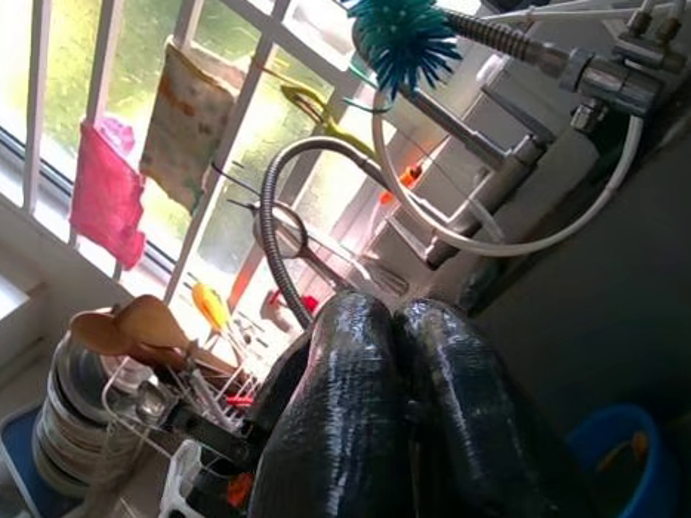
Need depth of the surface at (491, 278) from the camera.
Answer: Approx. 59.9 cm
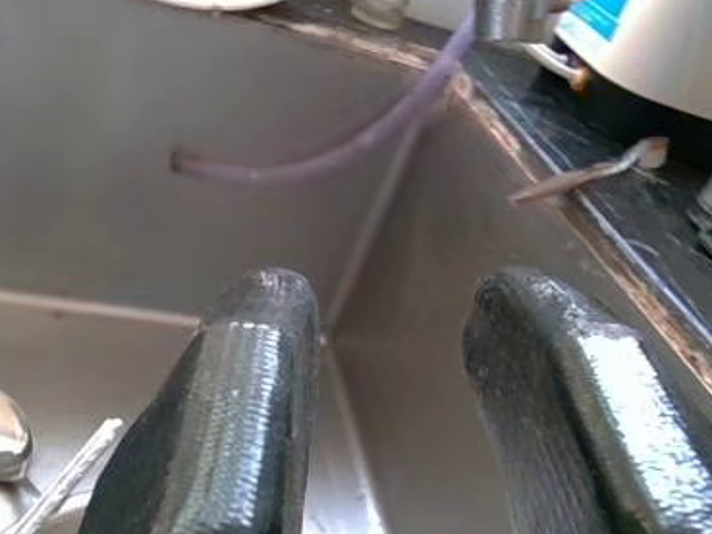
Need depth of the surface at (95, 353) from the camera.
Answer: Approx. 48.2 cm
